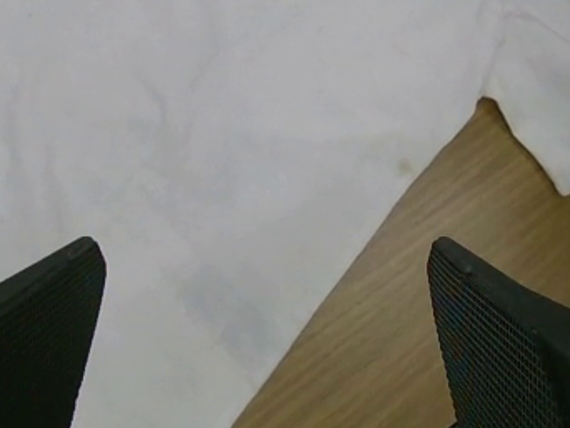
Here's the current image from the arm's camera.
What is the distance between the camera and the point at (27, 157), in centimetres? Approximately 33.2cm.
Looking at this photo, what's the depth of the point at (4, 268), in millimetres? Approximately 328mm.
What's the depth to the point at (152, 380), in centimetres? Approximately 34.5cm.
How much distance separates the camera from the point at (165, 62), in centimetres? Approximately 35.3cm.
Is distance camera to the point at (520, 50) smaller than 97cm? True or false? True.
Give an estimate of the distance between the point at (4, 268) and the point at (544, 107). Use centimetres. Approximately 33.4cm.
